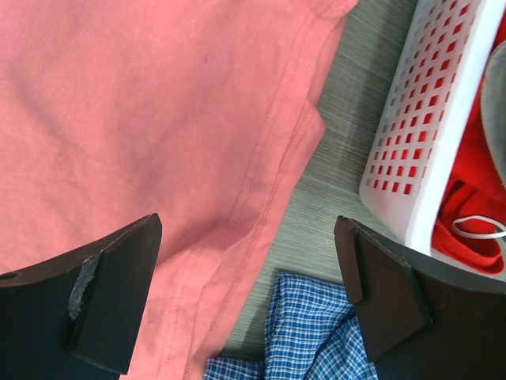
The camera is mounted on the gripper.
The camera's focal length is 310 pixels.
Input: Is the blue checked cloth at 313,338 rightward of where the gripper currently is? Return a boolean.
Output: True
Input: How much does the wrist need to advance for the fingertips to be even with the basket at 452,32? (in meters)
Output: 0.101 meters forward.
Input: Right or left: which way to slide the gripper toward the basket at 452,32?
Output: Right, that's it.
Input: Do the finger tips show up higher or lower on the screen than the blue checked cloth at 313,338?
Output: In the image, the finger tips appear higher than the blue checked cloth at 313,338.
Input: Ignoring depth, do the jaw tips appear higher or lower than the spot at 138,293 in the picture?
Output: The jaw tips are higher in the picture.
